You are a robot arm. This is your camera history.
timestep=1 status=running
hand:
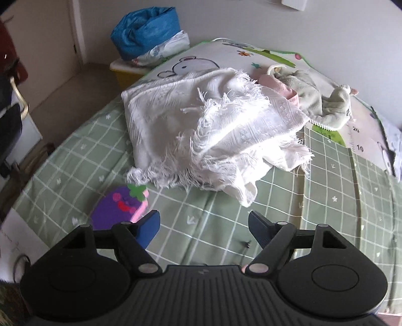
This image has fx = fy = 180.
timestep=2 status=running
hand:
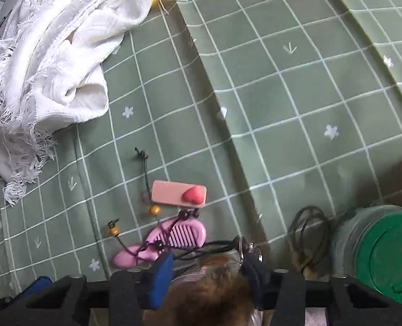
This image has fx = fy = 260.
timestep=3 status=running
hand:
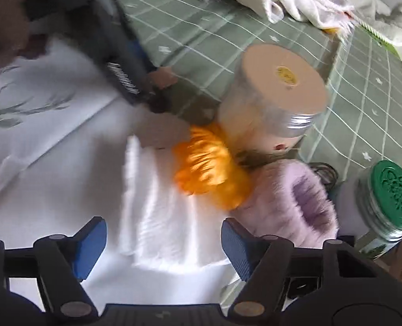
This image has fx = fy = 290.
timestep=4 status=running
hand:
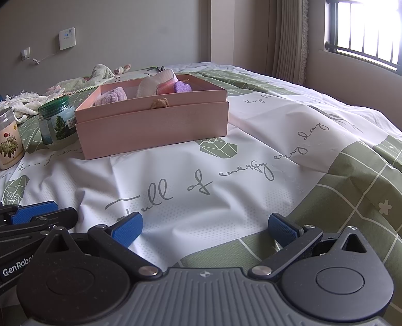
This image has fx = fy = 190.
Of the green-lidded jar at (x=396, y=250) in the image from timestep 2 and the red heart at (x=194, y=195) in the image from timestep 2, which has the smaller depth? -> the green-lidded jar
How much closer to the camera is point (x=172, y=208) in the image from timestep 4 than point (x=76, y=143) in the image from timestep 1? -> 20.3 centimetres
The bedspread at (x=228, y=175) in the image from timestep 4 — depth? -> 18.7 centimetres
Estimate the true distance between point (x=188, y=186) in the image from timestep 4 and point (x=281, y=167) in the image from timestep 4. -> 10.0 centimetres
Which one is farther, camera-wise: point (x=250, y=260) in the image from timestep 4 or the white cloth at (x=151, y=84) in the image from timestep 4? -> the white cloth at (x=151, y=84) in the image from timestep 4
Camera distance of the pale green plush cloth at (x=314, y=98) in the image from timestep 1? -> 48.4 centimetres
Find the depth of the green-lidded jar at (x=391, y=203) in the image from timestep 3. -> 20.7 centimetres
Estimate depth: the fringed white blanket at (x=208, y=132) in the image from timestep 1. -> 28.3 centimetres
